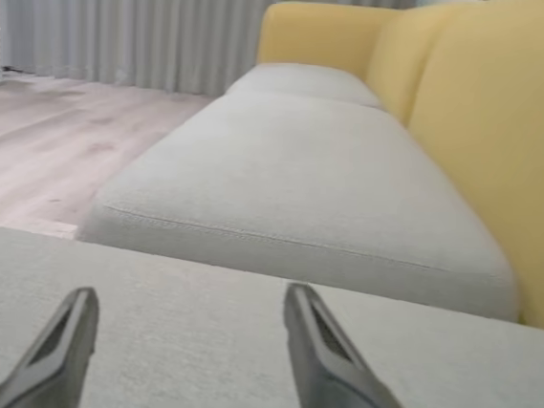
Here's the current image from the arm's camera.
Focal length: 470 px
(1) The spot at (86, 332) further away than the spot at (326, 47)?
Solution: No.
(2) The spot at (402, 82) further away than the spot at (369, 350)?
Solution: Yes.
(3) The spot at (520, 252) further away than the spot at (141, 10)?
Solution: No.
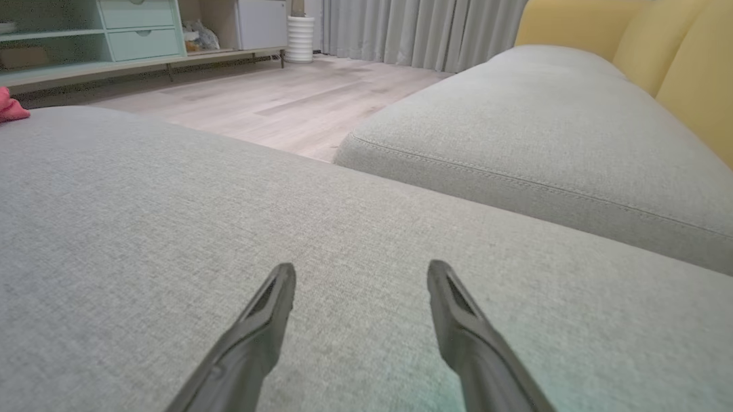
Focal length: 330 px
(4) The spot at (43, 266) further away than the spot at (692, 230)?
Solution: No.
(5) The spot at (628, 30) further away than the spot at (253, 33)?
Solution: No.
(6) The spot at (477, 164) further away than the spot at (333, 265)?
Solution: Yes.
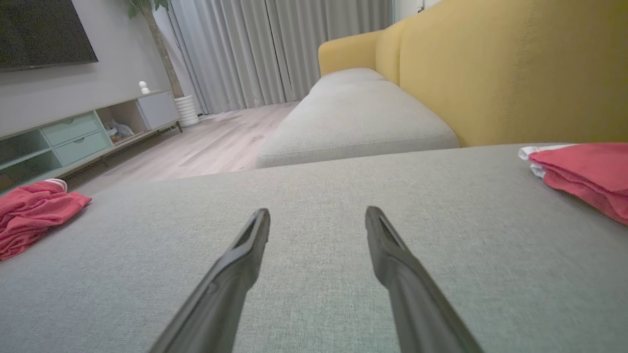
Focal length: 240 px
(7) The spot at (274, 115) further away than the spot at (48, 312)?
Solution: Yes.
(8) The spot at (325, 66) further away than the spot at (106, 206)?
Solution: Yes.
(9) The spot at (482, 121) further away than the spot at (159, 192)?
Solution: Yes.
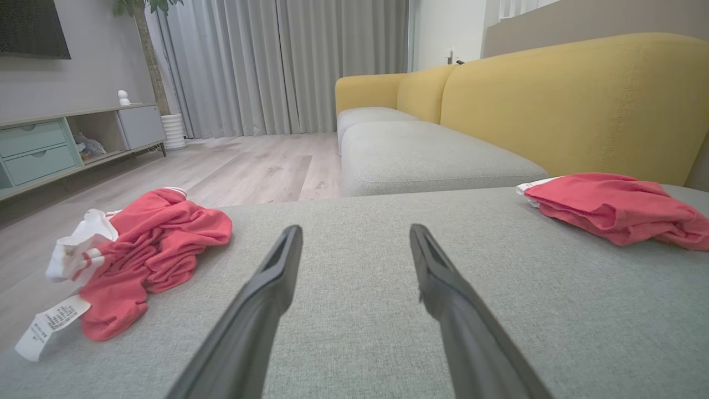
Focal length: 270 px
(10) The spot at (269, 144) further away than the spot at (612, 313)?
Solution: Yes.
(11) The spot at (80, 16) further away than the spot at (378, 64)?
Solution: No.
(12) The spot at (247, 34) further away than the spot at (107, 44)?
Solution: Yes.
